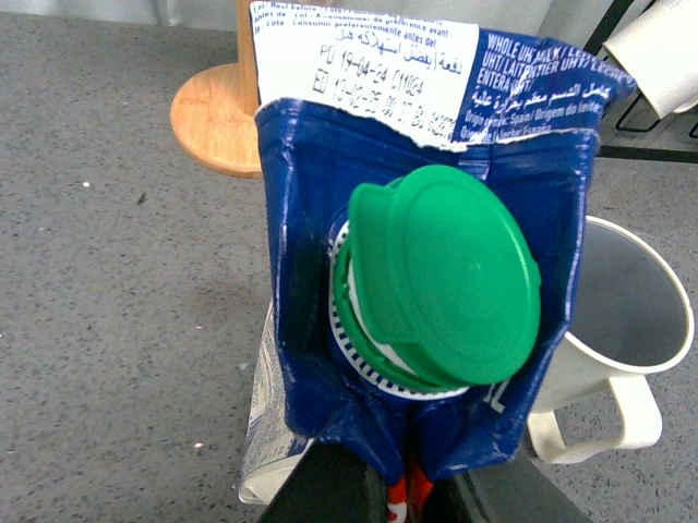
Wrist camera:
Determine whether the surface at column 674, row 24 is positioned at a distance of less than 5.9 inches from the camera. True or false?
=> False
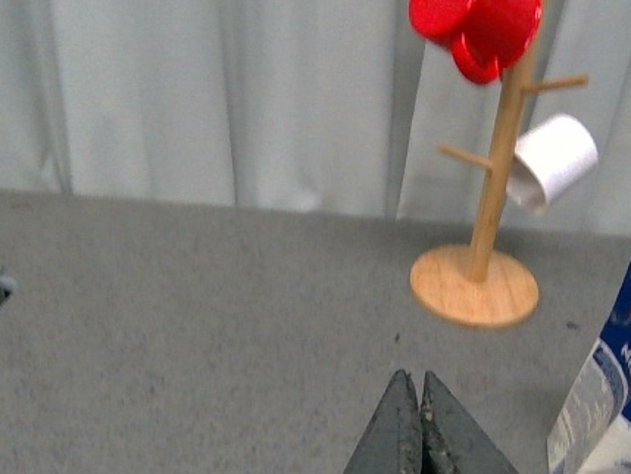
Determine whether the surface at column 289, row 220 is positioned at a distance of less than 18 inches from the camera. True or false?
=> False
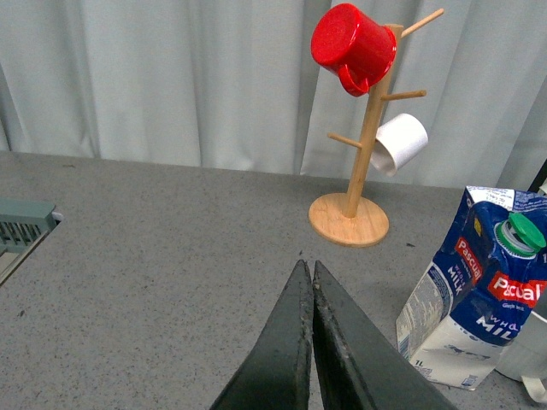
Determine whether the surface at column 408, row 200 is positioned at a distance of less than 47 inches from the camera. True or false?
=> True
